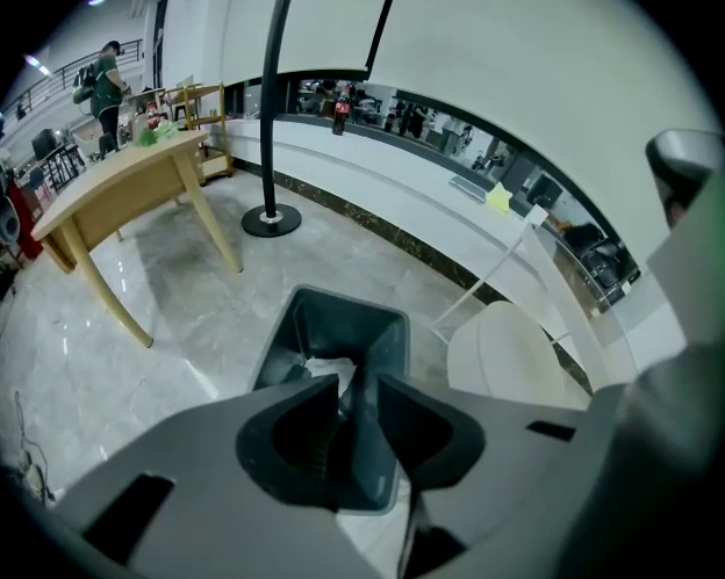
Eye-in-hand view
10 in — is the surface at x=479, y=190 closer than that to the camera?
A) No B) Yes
A) No
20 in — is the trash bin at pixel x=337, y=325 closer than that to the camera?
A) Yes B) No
A) Yes
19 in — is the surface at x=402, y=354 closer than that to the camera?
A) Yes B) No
A) Yes
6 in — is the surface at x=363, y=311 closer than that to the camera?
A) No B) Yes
A) No
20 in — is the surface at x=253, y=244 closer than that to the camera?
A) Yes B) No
B) No
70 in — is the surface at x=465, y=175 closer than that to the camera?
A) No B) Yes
B) Yes
